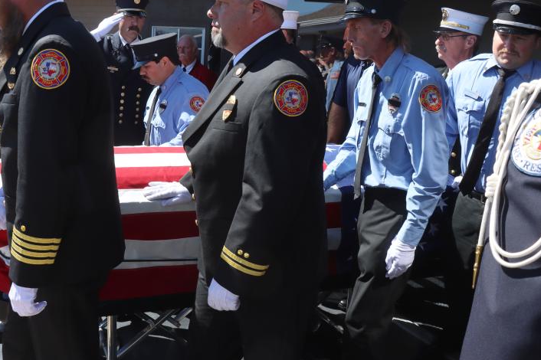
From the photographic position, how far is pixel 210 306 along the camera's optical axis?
2205mm

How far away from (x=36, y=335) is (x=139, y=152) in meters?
1.53

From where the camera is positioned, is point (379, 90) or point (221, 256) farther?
point (379, 90)

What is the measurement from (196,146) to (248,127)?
0.25m

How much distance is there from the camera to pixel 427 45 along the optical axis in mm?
8844

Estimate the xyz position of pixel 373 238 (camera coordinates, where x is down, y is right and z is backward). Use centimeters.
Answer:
(26, 46, -276)

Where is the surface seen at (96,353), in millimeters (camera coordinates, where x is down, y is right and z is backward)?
(645, -646, -2270)

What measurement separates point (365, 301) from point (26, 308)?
145 centimetres

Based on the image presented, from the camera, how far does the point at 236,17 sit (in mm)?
2224

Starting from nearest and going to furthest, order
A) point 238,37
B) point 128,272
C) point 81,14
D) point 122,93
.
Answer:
point 238,37 → point 128,272 → point 122,93 → point 81,14

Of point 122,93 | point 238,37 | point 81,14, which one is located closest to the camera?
point 238,37

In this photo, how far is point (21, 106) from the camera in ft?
6.26

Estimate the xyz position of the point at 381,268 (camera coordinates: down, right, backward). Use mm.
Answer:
(386, 486, -2720)

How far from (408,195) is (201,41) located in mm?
8073

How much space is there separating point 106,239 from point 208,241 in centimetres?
37

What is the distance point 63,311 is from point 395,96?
1656 millimetres

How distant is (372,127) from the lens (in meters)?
2.86

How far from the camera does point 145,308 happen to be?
2878 mm

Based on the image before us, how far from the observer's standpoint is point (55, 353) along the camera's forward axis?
216cm

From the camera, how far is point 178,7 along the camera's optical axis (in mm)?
10007

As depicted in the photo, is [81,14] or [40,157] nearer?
[40,157]

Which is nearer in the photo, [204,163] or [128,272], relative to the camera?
[204,163]

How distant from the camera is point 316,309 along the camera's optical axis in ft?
12.4
